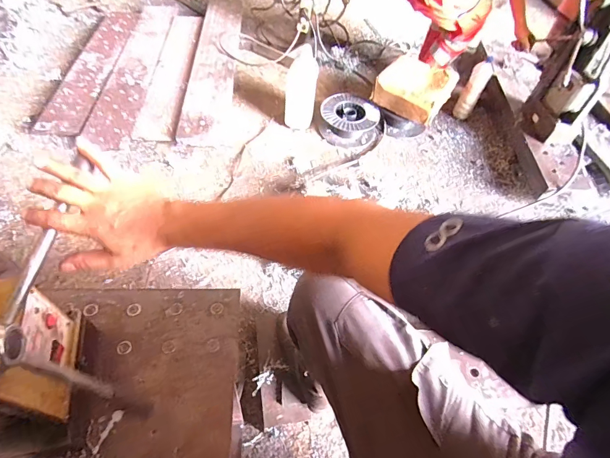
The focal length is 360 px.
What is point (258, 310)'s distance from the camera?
1155 mm

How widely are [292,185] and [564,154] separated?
1.171 meters

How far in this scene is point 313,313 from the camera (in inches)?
20.33

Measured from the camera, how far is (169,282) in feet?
3.979

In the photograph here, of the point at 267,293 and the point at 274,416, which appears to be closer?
the point at 274,416

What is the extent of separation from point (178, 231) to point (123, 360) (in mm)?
393

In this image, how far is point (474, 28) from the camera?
1.663m

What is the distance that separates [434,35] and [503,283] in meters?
1.958

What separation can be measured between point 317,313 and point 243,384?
643mm

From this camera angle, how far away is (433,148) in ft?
5.738

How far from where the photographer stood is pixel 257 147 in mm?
1647

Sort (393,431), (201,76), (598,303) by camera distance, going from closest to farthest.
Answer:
(598,303) < (393,431) < (201,76)

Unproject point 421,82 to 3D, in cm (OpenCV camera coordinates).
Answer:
(53.0, -66.3, 164.9)

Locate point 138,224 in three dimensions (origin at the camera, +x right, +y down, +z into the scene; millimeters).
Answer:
(-197, -6, 432)

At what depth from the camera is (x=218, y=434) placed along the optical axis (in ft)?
1.992

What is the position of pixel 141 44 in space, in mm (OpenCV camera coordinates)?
(-911, -1026, 2023)

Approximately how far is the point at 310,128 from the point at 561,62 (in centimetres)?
106.4

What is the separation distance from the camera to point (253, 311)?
3.762 ft

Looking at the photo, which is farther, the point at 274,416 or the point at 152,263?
the point at 152,263

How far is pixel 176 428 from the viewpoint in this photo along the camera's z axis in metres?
0.602

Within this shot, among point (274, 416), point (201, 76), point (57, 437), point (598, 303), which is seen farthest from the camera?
point (201, 76)

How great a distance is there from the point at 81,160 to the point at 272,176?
112.9 cm

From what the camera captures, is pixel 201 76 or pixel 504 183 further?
pixel 201 76
